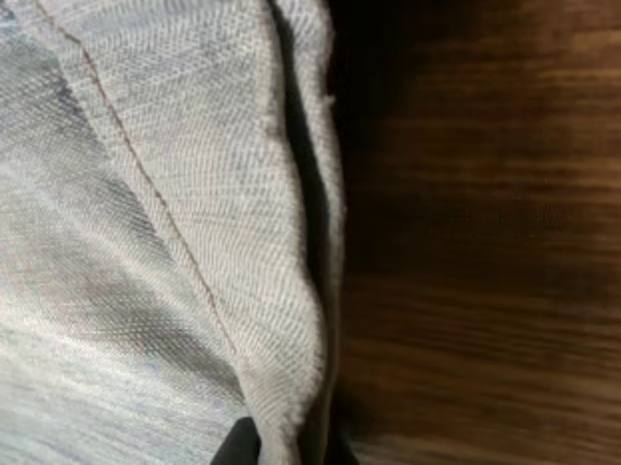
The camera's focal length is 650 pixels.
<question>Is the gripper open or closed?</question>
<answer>It looks mostly closed, with its tips pinched around the cloth.</answer>
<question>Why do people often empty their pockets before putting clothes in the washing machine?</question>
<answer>So that things like tissues, coins or keys don't get ruined or damage the machine.</answer>
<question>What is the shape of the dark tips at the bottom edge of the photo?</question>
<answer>Pointed, roughly triangular</answer>
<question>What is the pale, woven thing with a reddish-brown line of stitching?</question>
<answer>A piece of fabric with a stitched hem</answer>
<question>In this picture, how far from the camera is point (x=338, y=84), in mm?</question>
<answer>76</answer>
